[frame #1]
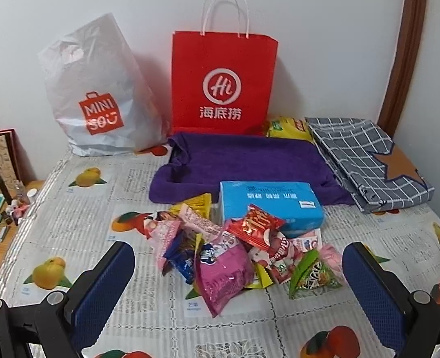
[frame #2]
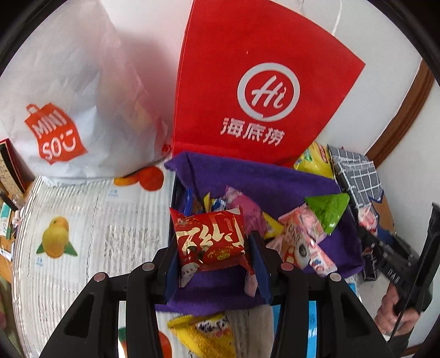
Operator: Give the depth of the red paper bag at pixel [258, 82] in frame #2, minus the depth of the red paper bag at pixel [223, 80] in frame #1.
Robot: -36.0 centimetres
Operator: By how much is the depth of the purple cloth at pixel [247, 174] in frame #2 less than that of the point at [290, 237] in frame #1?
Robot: 9.3 centimetres
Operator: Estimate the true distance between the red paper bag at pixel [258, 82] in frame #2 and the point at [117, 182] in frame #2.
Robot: Approx. 24.1 centimetres
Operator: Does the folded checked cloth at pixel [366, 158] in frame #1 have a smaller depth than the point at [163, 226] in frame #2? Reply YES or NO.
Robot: NO
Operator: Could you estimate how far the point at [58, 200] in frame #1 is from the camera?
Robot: Approx. 41.8 centimetres
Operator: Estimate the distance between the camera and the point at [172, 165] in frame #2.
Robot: Approx. 22.5 centimetres
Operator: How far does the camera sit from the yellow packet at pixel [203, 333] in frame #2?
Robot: Approx. 12.6 centimetres
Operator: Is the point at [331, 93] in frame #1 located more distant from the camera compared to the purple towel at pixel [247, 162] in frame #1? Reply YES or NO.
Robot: YES
